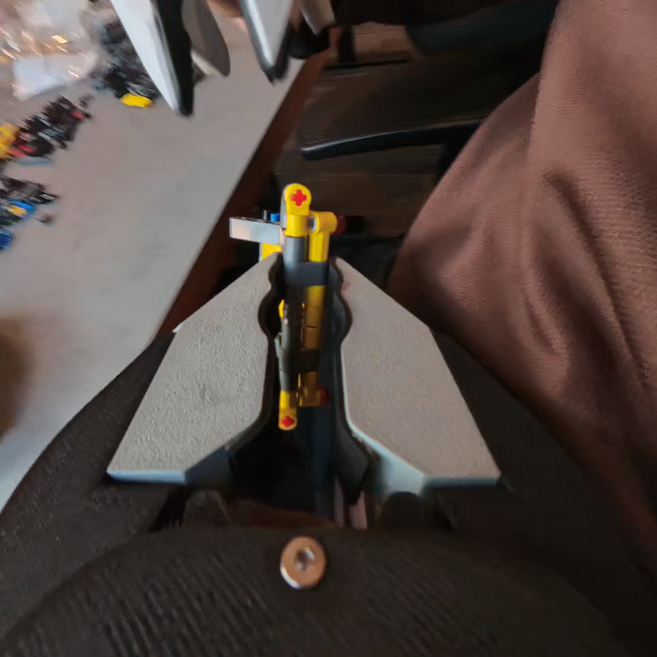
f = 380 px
**What's the z-distance of the grey table near (128, 209) from the camera?
Options: 14.6cm | 28.9cm**
28.9cm

**From the camera, how far is the point at (391, 358)?
Options: 34.2cm | 17.4cm | 8.9cm**
8.9cm

**Determine the distance from the grey table near (128, 209) to the point at (391, 358).
Options: 28.4cm | 44.8cm**
28.4cm

**How far away from the viewer does the point at (24, 294) sit?
Options: 18.2cm | 26.0cm**
26.0cm

**Is the point at (318, 382) nearer to the camera than the point at (62, 400), or the other way round?
Options: the point at (318, 382) | the point at (62, 400)**
the point at (318, 382)

**Ranking the point at (259, 320) and the point at (476, 293) by distance from the camera, which comes out farther?
Options: the point at (476, 293) | the point at (259, 320)**
the point at (476, 293)

**How far does the camera sit from the point at (566, 545)?
Options: 10.9cm | 6.0cm**
6.0cm

